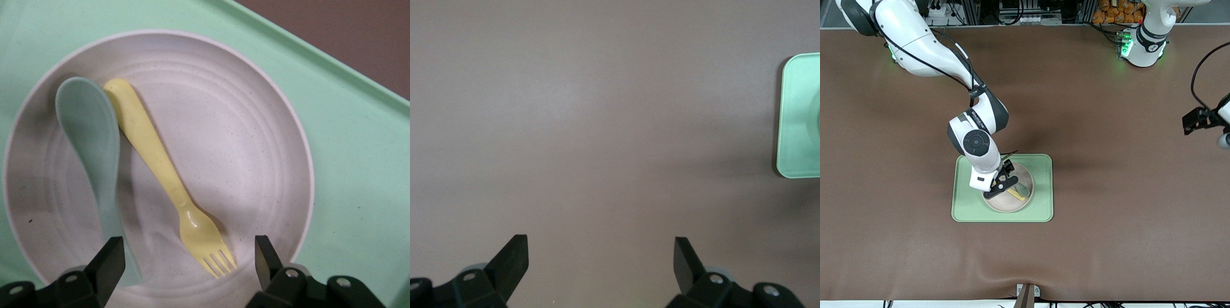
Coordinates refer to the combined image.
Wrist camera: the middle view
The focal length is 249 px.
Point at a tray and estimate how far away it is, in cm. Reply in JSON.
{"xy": [801, 116], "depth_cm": 53.9}
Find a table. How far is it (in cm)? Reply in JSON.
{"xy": [601, 250], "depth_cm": 62.0}
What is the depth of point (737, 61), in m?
0.528
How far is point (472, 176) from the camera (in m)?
0.602
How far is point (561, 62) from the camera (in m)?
0.546
